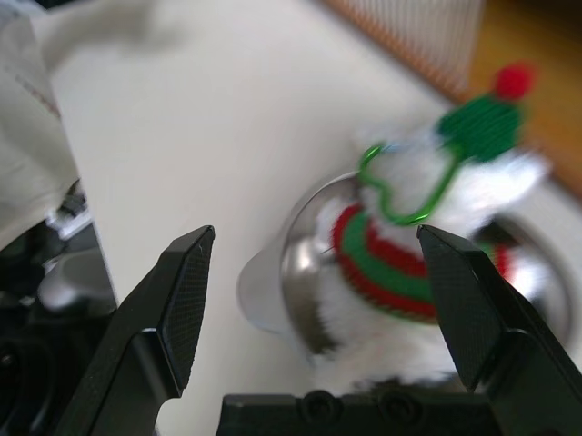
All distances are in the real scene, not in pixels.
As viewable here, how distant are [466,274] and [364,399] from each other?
0.039 metres

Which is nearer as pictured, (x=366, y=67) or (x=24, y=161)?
(x=366, y=67)

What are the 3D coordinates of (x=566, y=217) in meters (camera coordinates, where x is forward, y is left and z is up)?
(0.202, -0.159, 0.001)

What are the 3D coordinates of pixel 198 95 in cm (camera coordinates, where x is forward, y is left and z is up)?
(32.6, 8.0, 11.2)

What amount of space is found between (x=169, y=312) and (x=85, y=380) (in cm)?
1.8

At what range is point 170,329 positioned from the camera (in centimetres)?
7.1

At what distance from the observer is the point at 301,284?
200 millimetres

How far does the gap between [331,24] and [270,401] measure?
0.338m

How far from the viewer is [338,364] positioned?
16.6cm

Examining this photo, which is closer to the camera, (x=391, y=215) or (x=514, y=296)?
(x=514, y=296)

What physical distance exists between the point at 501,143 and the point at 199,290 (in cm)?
12.4

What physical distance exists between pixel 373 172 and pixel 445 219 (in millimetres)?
36

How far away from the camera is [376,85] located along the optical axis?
28.6 centimetres

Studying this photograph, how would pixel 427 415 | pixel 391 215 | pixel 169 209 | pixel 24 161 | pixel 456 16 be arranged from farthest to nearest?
1. pixel 24 161
2. pixel 169 209
3. pixel 456 16
4. pixel 391 215
5. pixel 427 415

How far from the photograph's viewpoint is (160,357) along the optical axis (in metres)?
0.070

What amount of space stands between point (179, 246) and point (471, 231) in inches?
5.01

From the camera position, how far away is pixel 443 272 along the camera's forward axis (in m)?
0.096

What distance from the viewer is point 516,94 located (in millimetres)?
135

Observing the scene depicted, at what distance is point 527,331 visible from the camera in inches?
2.63

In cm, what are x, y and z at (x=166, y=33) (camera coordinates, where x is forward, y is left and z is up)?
(37.5, 12.6, 19.5)

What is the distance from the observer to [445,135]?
0.144 m

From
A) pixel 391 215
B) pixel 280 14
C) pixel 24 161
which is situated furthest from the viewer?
pixel 24 161

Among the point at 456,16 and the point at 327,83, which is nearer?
the point at 456,16
